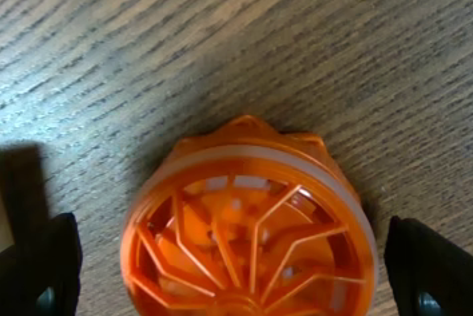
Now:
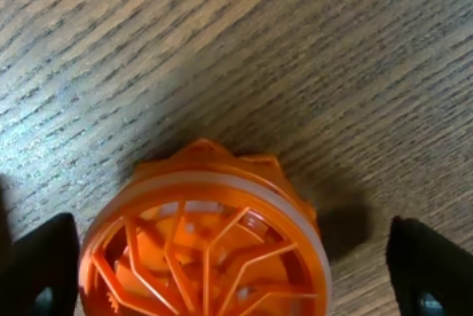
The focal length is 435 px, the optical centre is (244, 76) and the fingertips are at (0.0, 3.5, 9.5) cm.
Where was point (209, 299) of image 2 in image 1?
[255, 276]
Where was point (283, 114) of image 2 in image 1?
[332, 94]
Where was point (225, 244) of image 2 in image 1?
[269, 223]
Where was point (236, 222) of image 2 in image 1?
[285, 200]
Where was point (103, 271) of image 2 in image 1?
[148, 242]
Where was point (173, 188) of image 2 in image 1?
[221, 161]
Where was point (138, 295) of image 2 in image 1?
[182, 269]
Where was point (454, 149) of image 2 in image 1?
out of view
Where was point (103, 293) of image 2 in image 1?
[145, 267]
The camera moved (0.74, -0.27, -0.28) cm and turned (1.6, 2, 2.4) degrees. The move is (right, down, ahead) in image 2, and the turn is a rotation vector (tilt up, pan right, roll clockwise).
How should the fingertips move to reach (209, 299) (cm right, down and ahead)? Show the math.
In image 1: (255, 276)
Lens distortion: small
With the camera's turn undone = (255, 276) rotated by (-1.6, -2, -2.4) degrees = (249, 290)
Parallax in x = 249 − 209 = 40 px
Pixels from centre = 249 − 244 = 5 px
Depth = (focal length × move right − pixels from centre × move ahead) / parallax = (435 × 0.74 − 5 × (-0.28)) / 40 = (321.9 − (-1.4)) / 40 = 323.3 / 40 = 8.1 cm
Right of the camera = (x − centre x) × depth / focal length = (209 − 244) × 8.1 / 435 = -0.7 cm
Down from the camera = (y − centre y) × depth / focal length = (299 − 76) × 8.1 / 435 = 4.2 cm
Offset = (right, down, depth) − fingertips = (-0.7, 4.2, 8.1) − (0.0, 3.5, 9.5) = (-0.7, 0.7, -1.4) cm
Is that point where the fingertips would close? yes
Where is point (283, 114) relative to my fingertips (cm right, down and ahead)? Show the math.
In image 1: (332, 94)
Lens distortion: small
With the camera's turn undone = (332, 94) rotated by (-1.6, -2, -2.4) degrees = (317, 103)
Parallax in x = 317 − 283 = 34 px
Pixels from centre = 317 − 244 = 73 px
Depth = (focal length × move right − pixels from centre × move ahead) / parallax = (435 × 0.74 − 73 × (-0.28)) / 34 = (321.9 − (-20.44)) / 34 = 342.34 / 34 = 10.1 cm
Right of the camera = (x − centre x) × depth / focal length = (283 − 244) × 10.1 / 435 = 0.9 cm
Down from the camera = (y − centre y) × depth / focal length = (114 − 76) × 10.1 / 435 = 0.9 cm
Offset = (right, down, depth) − fingertips = (0.9, 0.9, 10.1) − (0.0, 3.5, 9.5) = (0.9, -2.6, 0.6) cm
Is that point where the fingertips would close? no
